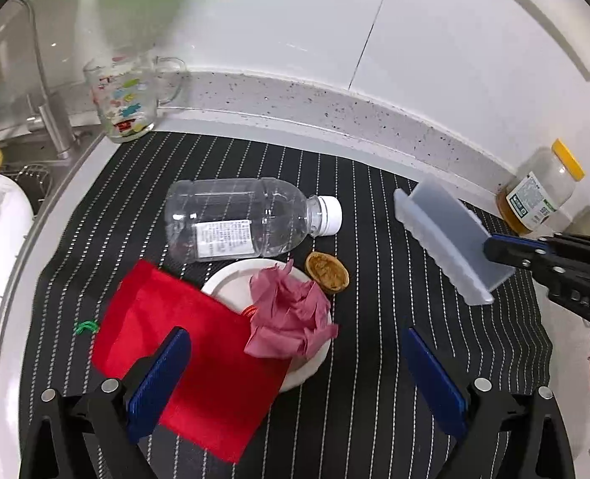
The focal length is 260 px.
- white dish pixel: <231, 281>
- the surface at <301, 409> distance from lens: 149 mm.
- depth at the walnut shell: 198 mm.
